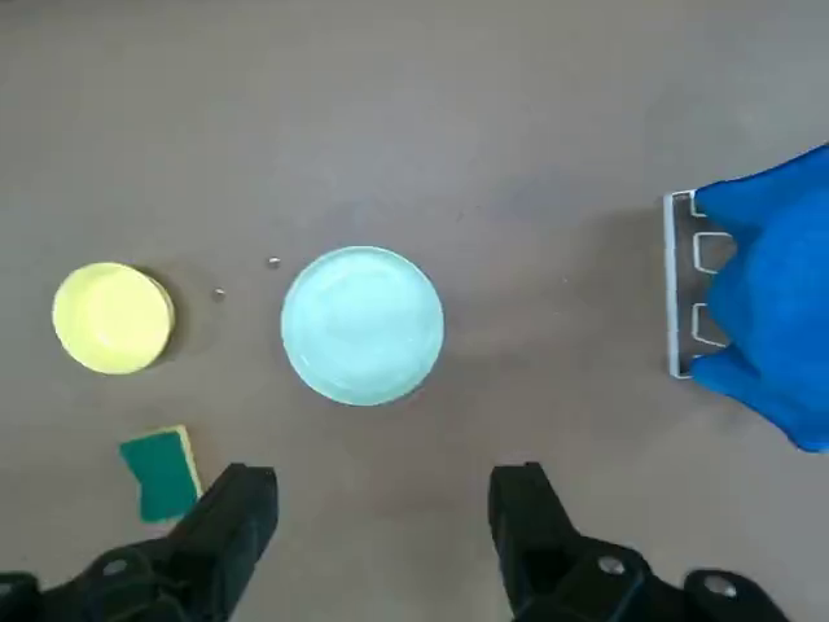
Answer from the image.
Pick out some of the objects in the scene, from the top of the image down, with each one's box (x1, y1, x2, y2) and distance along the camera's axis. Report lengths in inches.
- blue cloth: [692, 145, 829, 451]; 17.7 in
- light blue plate: [281, 246, 444, 406]; 23.2 in
- yellow bowl: [52, 263, 175, 374]; 22.2 in
- green sponge: [119, 425, 202, 522]; 23.0 in

